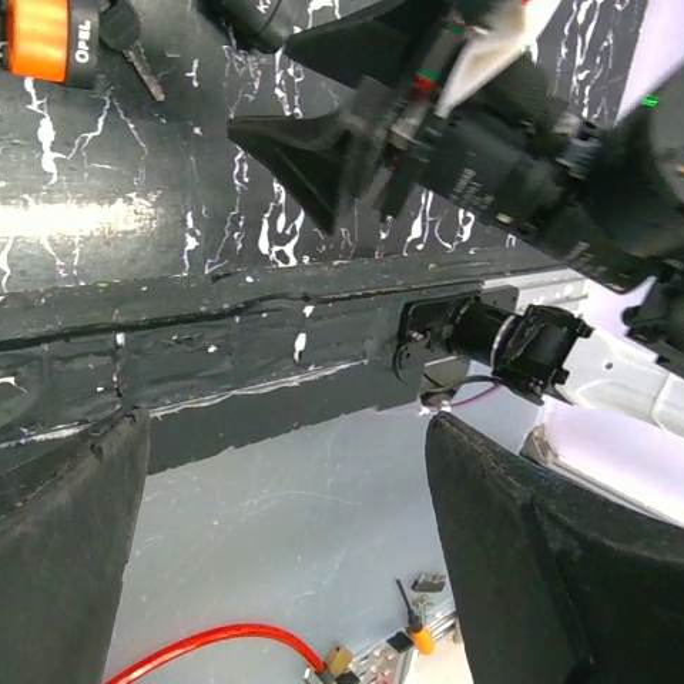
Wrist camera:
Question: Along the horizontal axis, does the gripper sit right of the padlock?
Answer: yes

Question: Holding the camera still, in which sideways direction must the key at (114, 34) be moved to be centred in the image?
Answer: right

